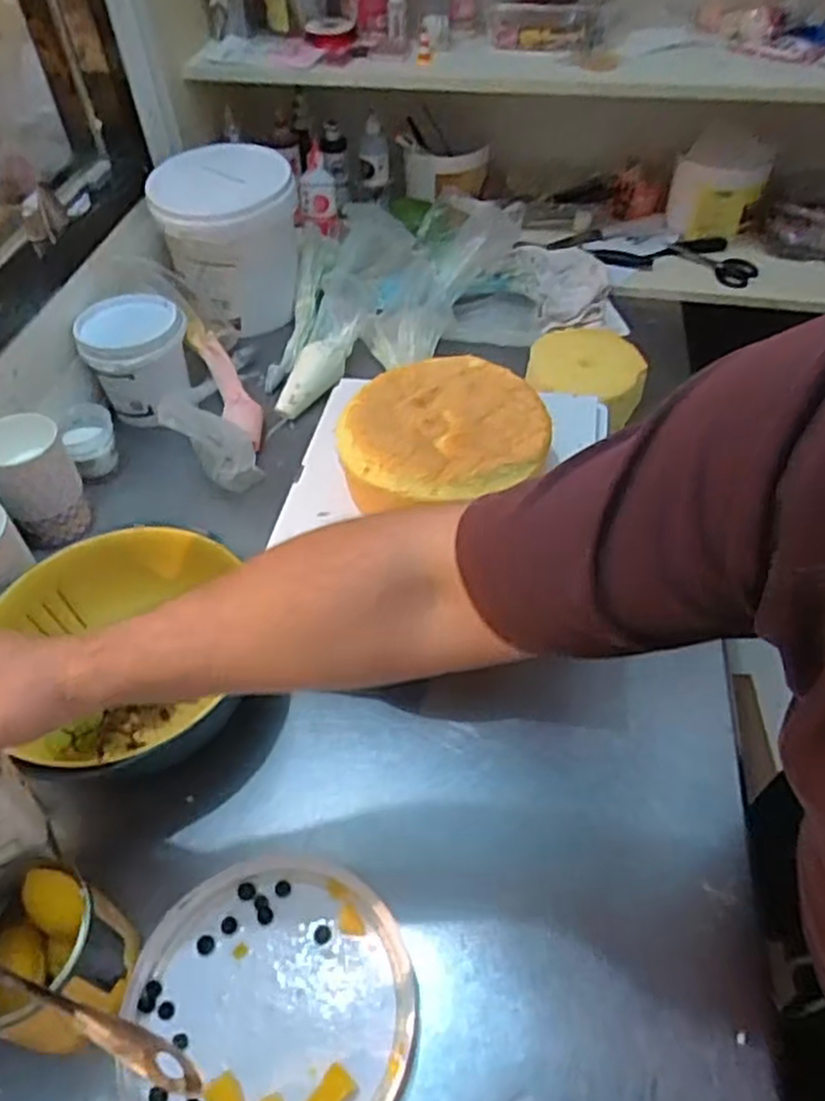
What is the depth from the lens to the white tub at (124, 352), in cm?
98.1
